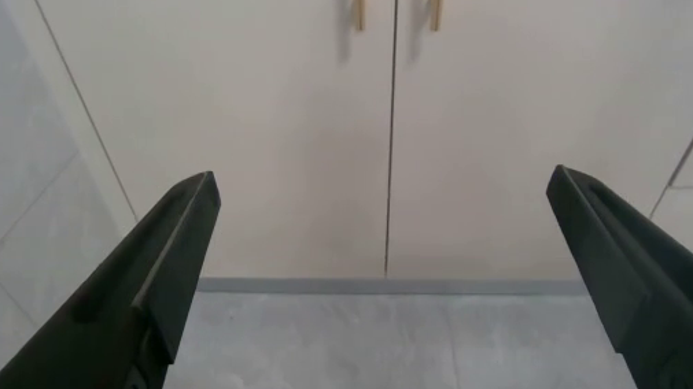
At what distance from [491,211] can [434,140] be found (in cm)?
16.3

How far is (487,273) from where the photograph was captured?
0.77 meters

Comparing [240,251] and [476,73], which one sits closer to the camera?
[476,73]

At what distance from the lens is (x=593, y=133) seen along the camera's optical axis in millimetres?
580

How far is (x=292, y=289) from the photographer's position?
0.89 m

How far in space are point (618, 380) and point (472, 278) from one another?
294mm

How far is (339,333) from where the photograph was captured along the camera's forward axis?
2.705ft

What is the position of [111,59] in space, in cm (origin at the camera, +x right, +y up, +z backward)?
(-28.1, 16.2, -54.0)

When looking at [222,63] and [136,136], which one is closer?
[222,63]

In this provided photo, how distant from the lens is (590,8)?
0.48 meters

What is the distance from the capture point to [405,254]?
2.447 feet

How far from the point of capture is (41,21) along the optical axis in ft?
1.69

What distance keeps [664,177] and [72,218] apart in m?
0.82

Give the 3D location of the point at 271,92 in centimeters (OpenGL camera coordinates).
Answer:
(-9.3, 12.7, -56.1)

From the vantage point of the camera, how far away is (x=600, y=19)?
0.48 meters

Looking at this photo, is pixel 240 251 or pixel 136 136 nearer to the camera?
pixel 136 136

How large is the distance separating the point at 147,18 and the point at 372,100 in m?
0.27

